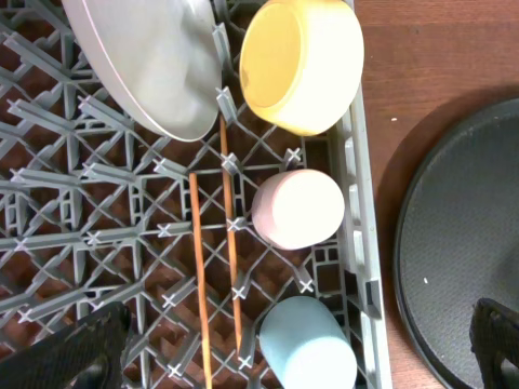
**If the gripper moves 10 cm in the direction it points, is it still short of the chopstick at 193,176, or not? (Y/N)**
Y

**Left or right: which way must the jaws travel to line up with the chopstick at 193,176?**
left

**Euclidean distance, fingertips → the yellow bowl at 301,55?**
20.5 cm

